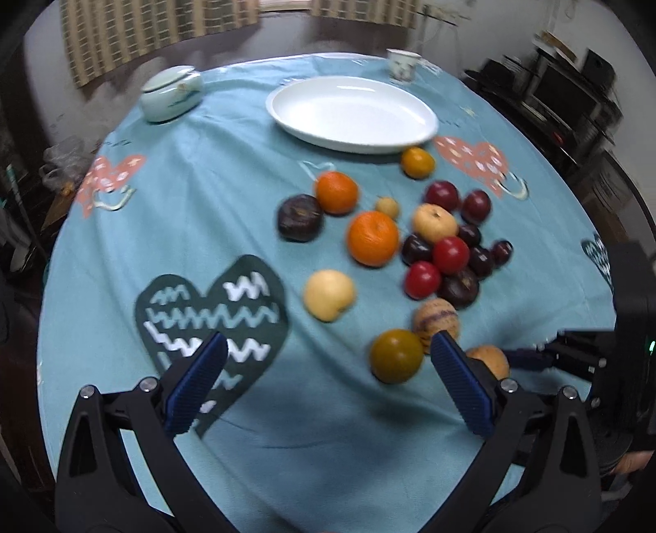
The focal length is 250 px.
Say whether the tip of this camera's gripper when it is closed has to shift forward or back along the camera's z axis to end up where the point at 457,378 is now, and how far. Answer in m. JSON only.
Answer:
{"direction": "back", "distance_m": 0.049}

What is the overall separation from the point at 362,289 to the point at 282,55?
1.15 m

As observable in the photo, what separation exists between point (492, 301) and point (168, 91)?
568 millimetres

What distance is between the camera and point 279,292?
19.5 centimetres

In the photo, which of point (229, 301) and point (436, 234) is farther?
point (436, 234)

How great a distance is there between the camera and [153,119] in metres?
0.34

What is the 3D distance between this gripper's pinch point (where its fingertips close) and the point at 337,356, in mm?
60

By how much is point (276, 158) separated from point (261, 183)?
44 millimetres

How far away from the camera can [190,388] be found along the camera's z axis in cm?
7.2

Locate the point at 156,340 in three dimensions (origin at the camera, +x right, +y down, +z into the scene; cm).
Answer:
(-14.0, 6.6, 16.3)

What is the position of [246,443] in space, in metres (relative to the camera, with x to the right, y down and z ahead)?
(-0.058, 0.131, 0.138)

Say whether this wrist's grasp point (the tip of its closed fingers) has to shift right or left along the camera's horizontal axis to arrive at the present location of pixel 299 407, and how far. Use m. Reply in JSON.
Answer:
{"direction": "left", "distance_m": 0.020}

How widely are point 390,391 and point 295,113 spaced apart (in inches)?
14.85

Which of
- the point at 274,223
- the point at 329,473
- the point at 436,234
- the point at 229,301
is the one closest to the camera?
the point at 329,473

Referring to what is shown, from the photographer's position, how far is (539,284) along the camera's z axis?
220mm

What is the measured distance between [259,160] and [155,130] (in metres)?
0.26

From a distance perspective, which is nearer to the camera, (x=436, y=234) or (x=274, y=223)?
(x=436, y=234)

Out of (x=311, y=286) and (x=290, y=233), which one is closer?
(x=311, y=286)

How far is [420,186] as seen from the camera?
28.0 centimetres

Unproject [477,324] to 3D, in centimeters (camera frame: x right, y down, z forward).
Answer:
(13.6, 5.9, 19.5)

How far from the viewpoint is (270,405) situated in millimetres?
157

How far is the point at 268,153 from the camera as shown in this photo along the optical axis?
287mm

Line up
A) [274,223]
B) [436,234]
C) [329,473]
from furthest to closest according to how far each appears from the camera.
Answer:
1. [274,223]
2. [436,234]
3. [329,473]

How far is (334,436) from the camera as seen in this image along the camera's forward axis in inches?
5.78

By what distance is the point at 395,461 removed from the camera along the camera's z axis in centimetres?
13.6

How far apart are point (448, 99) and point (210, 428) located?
2.200 ft

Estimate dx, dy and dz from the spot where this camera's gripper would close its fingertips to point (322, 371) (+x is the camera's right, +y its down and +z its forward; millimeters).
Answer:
(-4, 47, 42)
